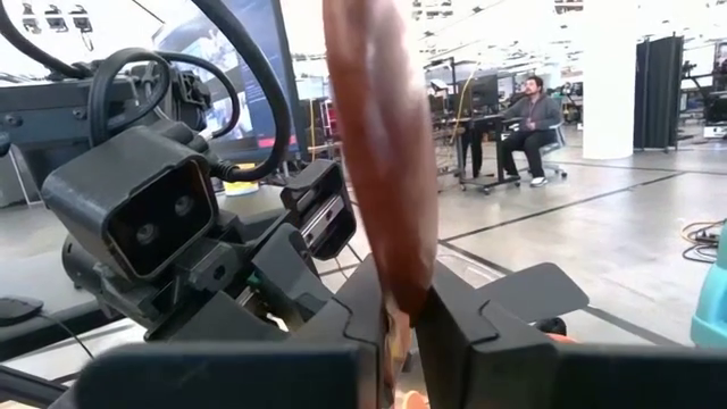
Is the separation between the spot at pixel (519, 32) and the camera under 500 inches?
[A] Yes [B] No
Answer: A
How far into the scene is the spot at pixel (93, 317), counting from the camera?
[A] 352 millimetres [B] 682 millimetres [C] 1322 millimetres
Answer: B
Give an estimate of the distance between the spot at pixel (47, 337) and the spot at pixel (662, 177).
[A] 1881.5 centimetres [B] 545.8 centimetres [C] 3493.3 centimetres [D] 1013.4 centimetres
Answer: B
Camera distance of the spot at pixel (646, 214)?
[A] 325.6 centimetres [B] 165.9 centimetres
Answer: A
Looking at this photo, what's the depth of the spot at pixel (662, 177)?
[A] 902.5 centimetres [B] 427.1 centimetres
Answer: B
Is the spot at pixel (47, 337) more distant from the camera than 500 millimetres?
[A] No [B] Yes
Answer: B
